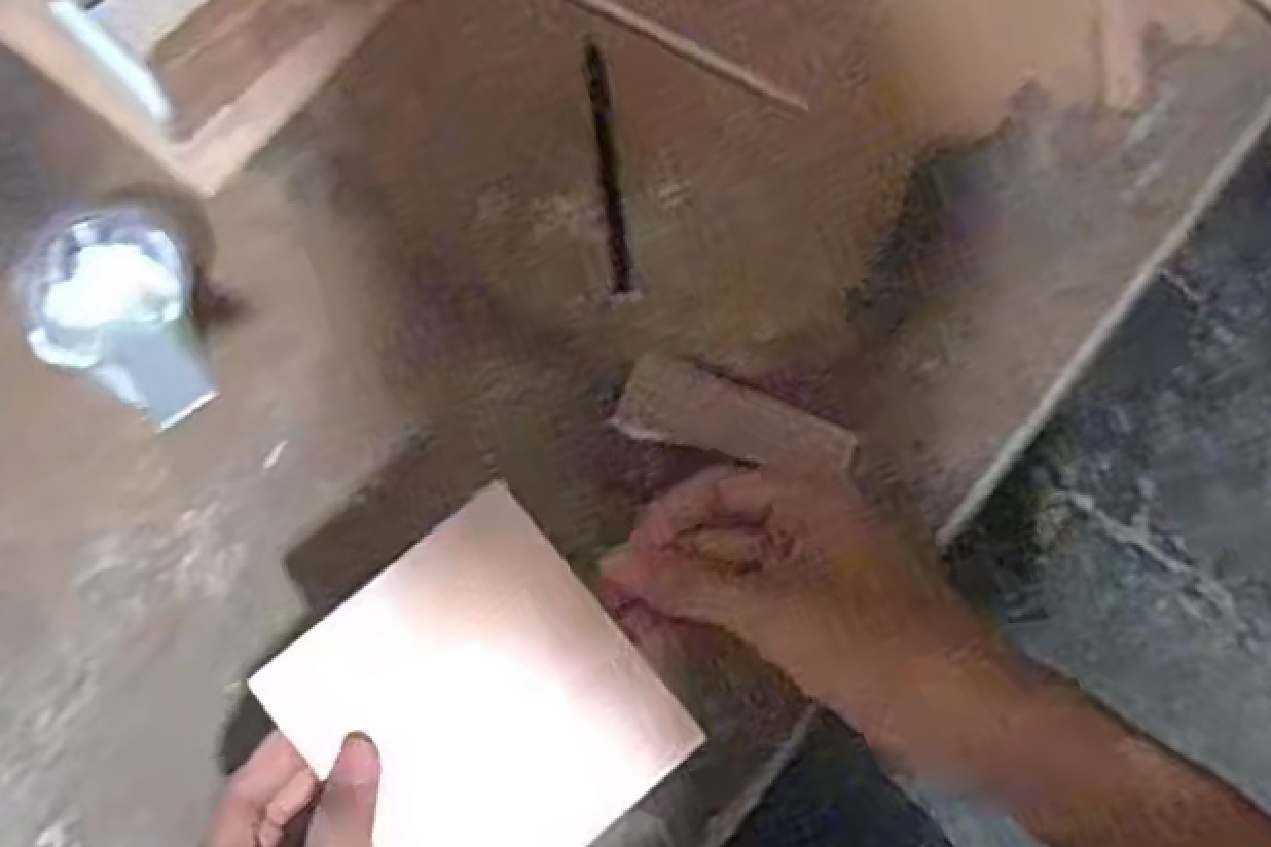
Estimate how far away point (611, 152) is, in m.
0.617
